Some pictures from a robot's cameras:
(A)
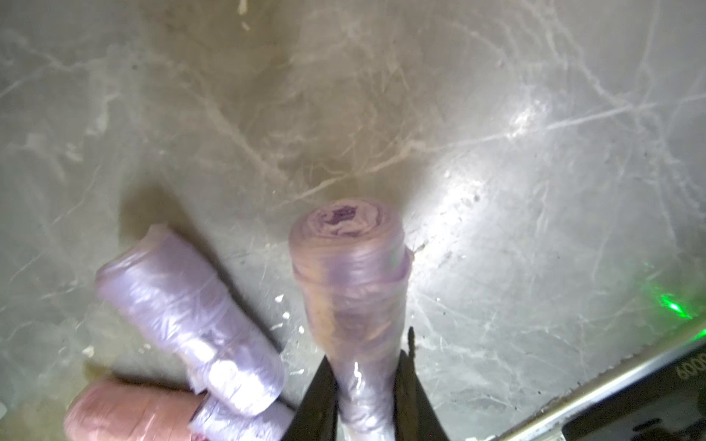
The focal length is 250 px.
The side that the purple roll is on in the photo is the left.
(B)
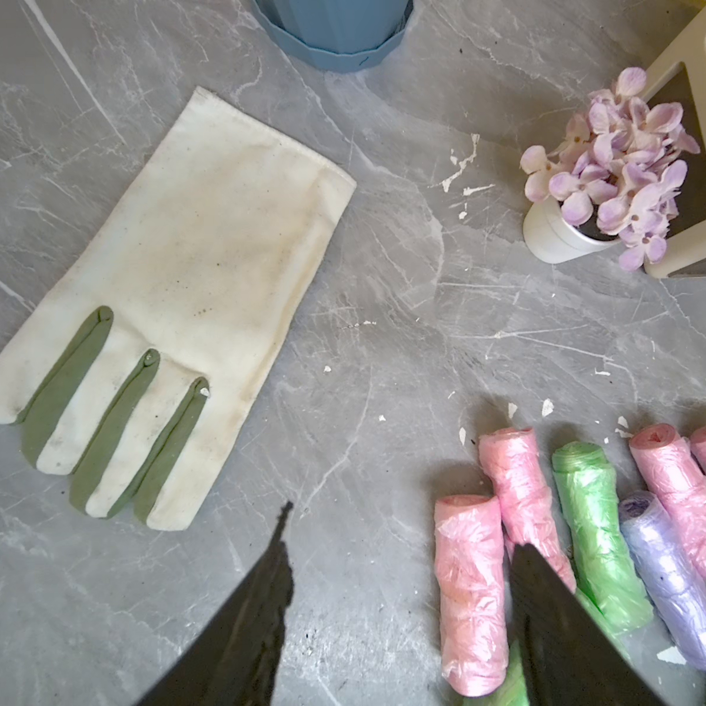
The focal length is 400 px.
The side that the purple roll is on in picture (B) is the right.
